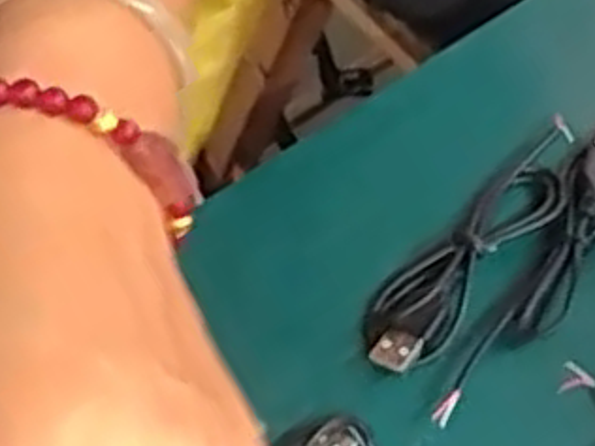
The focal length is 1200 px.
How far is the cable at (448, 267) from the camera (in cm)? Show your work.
Edge pixels: (569, 131), (370, 365)
Actual size: about 9.7 cm
Size in the image = sqrt((569 - 370)^2 + (365 - 131)^2) = 307 px
Depth = focal length * actual size / size in the image = 1200 * 9.7 / 307 = 37.9 cm
